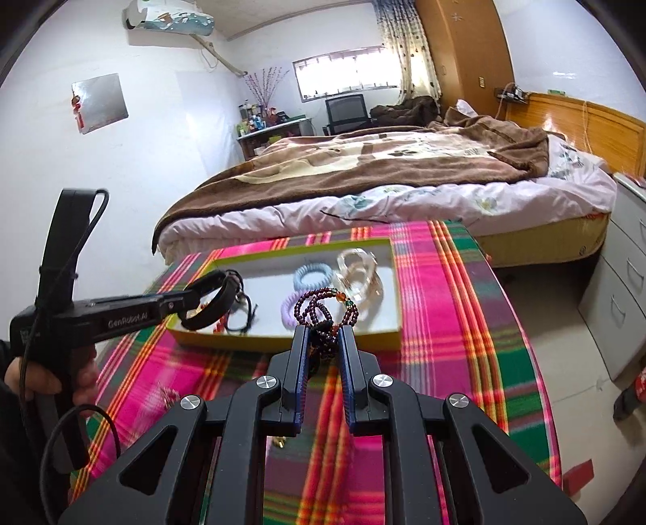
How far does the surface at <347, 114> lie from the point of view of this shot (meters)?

Somewhere near 2.310 meters.

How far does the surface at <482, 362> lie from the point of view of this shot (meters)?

Somewhere near 0.180 meters.

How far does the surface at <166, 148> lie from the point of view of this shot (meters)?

Somewhere near 1.451 meters.

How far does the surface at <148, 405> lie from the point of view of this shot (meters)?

Somewhere near 0.210 meters.

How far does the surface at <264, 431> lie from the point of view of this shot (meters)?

Somewhere near 0.063 meters.

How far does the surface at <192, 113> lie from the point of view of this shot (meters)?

Somewhere near 1.663 meters.

